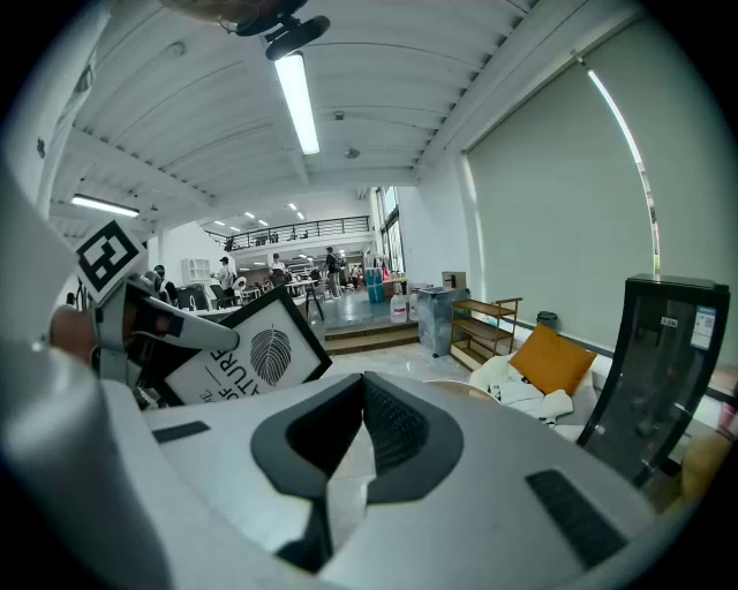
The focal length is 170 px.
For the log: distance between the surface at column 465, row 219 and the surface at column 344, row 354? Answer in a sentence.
The distance from the surface at column 465, row 219 to the surface at column 344, row 354 is 2.37 m.
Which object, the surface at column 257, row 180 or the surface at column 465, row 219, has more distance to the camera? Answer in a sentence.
Between the surface at column 257, row 180 and the surface at column 465, row 219, the more distant from the lens is the surface at column 257, row 180.
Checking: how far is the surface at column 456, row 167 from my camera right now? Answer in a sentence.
The camera's distance to the surface at column 456, row 167 comes out to 1.77 m.
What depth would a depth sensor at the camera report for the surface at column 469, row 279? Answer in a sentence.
Seen from the camera, the surface at column 469, row 279 lies at a depth of 1.94 m.
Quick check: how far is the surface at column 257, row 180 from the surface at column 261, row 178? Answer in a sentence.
The Euclidean distance from the surface at column 257, row 180 to the surface at column 261, row 178 measures 0.10 m.
